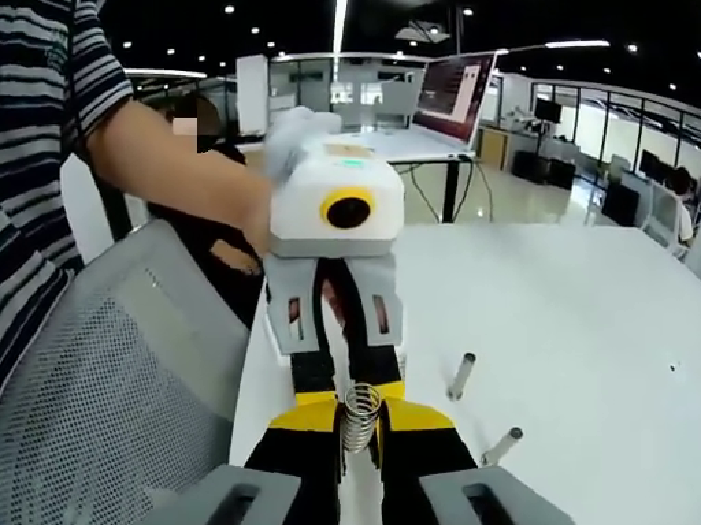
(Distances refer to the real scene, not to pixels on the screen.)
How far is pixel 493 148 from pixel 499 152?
117 millimetres

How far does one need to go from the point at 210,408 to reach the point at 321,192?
0.24 m

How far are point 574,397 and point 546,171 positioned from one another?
197.50 inches

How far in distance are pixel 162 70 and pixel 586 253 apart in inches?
250.63

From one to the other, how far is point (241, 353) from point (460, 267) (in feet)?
1.17

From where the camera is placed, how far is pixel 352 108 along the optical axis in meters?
4.75

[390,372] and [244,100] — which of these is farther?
[244,100]

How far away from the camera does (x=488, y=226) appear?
1.986 feet

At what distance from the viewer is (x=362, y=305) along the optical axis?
17.0cm

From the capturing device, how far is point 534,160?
3918 mm

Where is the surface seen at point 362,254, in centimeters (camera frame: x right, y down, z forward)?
(0.7, -0.5, 17.8)

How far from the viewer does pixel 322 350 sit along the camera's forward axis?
0.493 feet

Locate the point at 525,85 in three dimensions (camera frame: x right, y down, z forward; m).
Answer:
(3.390, -3.525, 4.129)

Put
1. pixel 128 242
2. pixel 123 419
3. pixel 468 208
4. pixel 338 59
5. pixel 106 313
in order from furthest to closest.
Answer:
1. pixel 338 59
2. pixel 468 208
3. pixel 128 242
4. pixel 106 313
5. pixel 123 419

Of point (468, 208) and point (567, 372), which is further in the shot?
point (468, 208)

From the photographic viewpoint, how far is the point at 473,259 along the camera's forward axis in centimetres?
47.7

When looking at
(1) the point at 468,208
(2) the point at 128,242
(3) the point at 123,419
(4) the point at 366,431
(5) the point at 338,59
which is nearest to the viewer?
(4) the point at 366,431

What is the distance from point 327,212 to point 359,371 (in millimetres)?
88

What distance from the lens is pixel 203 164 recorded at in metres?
0.21

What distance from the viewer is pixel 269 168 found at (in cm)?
15.7

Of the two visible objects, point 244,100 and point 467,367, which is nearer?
point 467,367

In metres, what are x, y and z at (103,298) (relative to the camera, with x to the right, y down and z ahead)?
(-0.201, 0.026, 0.171)

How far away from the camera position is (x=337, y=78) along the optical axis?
14.853 feet
